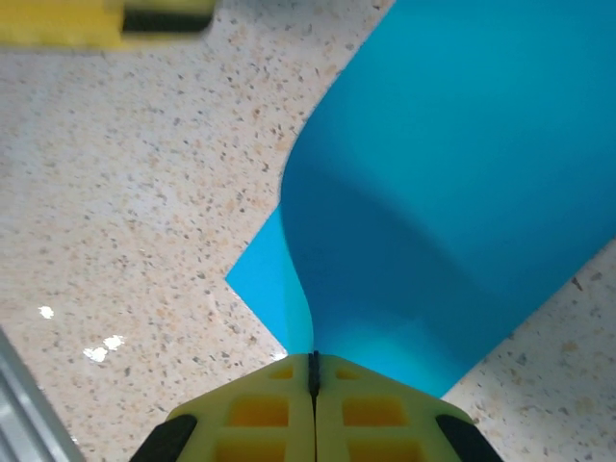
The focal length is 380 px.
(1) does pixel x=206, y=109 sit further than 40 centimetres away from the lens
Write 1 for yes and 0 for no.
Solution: 0
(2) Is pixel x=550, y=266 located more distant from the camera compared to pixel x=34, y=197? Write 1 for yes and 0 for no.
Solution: 0
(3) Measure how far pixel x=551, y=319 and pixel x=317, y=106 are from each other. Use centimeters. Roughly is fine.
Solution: Looks like 11 centimetres.
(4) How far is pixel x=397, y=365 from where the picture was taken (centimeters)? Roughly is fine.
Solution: About 13 centimetres from the camera.
